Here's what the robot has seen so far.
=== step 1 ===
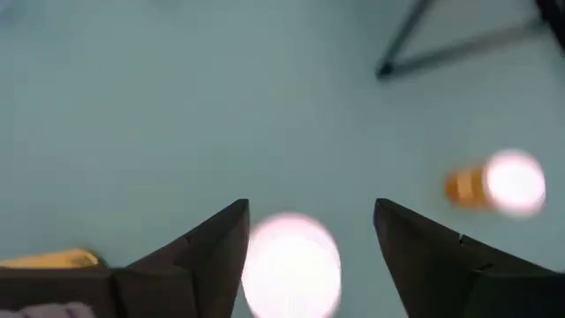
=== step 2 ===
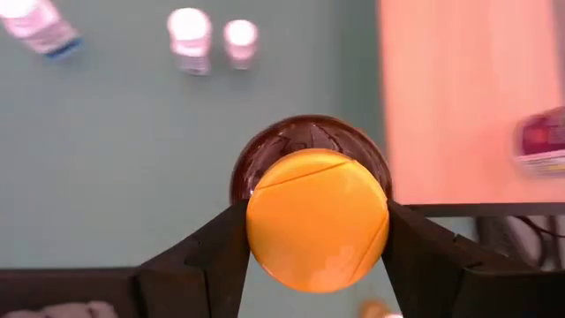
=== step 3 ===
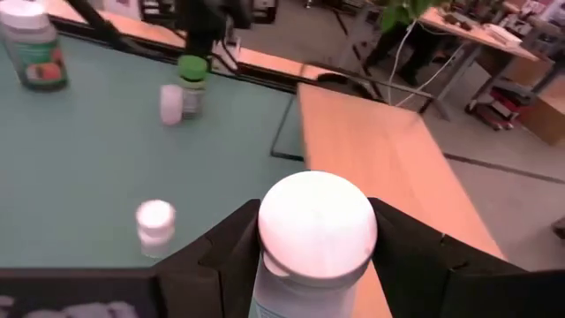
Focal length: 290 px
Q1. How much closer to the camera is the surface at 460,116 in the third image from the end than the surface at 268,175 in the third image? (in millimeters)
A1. 150 mm

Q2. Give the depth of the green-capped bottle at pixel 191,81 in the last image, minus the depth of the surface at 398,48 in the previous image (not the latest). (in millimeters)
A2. 156 mm

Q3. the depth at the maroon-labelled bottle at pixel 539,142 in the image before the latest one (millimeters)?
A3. 253 mm

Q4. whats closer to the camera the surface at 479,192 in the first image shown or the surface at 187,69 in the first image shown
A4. the surface at 479,192 in the first image shown

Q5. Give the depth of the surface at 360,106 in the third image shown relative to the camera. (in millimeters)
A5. 398 mm

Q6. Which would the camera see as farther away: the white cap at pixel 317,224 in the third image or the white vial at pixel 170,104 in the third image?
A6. the white vial

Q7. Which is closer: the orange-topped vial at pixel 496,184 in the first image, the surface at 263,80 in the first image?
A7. the orange-topped vial at pixel 496,184 in the first image

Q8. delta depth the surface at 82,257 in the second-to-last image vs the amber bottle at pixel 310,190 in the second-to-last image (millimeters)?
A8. 265 mm

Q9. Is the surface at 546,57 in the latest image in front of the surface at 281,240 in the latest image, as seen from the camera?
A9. no

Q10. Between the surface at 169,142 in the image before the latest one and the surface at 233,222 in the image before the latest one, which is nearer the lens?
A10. the surface at 233,222 in the image before the latest one

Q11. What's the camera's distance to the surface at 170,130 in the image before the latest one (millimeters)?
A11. 380 mm

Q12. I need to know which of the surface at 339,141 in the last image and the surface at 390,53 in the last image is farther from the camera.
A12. the surface at 390,53 in the last image

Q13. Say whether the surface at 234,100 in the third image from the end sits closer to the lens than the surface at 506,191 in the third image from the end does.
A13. no

